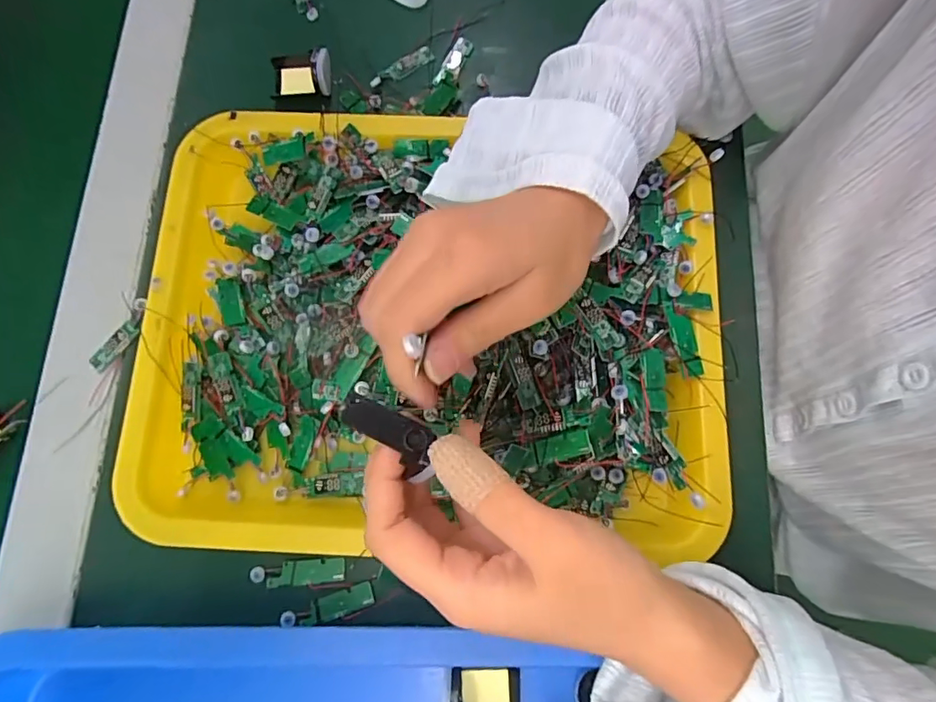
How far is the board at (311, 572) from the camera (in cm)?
28.9
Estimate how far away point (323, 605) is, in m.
0.282
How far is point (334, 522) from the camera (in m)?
0.275
